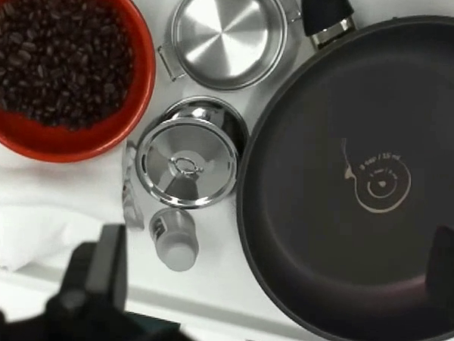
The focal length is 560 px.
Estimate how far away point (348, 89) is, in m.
0.525
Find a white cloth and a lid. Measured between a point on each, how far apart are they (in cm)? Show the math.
White cloth: at (47, 204), depth ≈ 49.2 cm
Lid: at (188, 154), depth ≈ 52.8 cm
Gap across the image ≈ 13.4 cm
Depth gap = 52.8 - 49.2 = 3.6 cm
Total distance = √(gap across the image² + depth gap²) = √(13.4² + 3.6²) = 13.9 cm
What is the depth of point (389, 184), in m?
0.559
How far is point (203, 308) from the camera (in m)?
0.579
